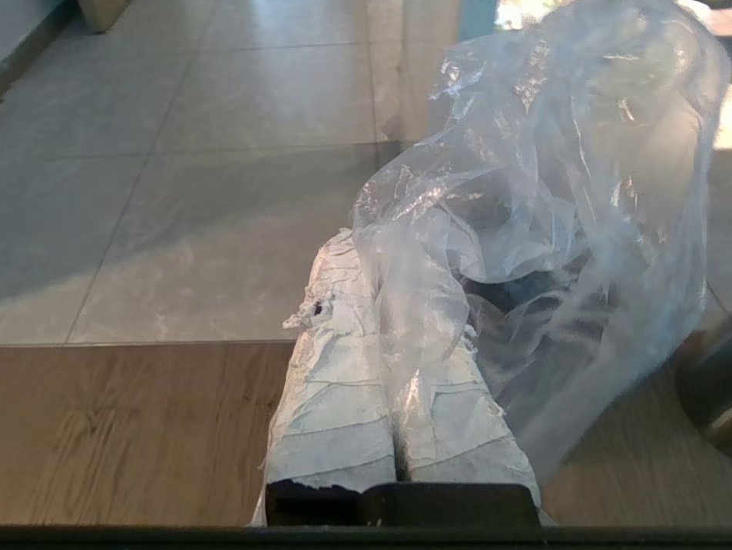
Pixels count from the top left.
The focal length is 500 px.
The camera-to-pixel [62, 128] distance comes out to 1.4 metres.
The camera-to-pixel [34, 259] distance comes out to 1.0 metres.
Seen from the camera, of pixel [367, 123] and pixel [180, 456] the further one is pixel [367, 123].
